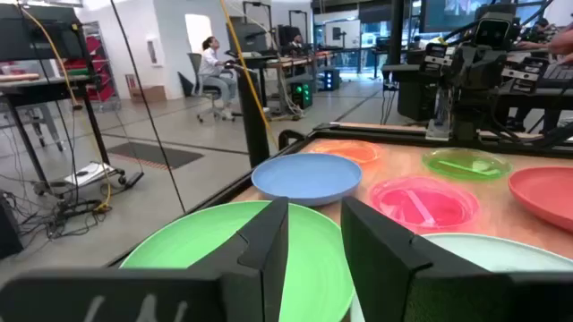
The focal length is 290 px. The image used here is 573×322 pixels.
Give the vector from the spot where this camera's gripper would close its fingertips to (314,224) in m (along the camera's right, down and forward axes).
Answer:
(0.024, 0.062, 0.276)

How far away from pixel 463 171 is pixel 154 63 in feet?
21.502

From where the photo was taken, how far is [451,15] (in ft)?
3.369

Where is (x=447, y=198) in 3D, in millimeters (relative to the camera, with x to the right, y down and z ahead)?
(255, 55, 465)

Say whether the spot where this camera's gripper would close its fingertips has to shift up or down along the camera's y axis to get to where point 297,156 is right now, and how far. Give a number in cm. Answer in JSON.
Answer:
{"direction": "up", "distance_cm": 3.4}

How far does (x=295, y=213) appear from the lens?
408 mm

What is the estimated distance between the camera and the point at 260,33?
4720 millimetres

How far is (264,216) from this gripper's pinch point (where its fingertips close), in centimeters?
2.9

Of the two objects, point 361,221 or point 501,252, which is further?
point 501,252

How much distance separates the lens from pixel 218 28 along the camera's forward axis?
20.325ft

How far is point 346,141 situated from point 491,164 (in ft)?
1.090

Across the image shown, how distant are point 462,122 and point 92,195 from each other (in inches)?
122.64

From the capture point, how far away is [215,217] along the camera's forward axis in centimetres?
41.0

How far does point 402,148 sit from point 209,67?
15.496ft

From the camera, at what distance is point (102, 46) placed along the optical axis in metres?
5.320

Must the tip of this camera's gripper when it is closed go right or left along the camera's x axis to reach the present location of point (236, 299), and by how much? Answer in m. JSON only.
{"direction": "left", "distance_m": 0.017}

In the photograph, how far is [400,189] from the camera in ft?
1.646

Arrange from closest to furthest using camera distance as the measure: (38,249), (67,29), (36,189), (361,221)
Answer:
(361,221) < (38,249) < (67,29) < (36,189)

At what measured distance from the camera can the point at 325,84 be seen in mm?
5741

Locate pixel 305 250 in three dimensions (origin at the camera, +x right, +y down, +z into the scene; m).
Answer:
(0.021, 0.112, 0.372)

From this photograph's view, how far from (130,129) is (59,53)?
8.492 feet

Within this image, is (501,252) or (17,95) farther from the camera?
(17,95)

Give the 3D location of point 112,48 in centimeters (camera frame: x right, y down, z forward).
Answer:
(-336.1, -219.1, 546.6)

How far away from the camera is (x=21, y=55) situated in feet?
7.234

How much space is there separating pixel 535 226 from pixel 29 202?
3.387 metres

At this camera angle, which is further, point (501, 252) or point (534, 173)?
point (534, 173)

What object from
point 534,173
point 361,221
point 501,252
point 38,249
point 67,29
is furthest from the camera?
point 67,29
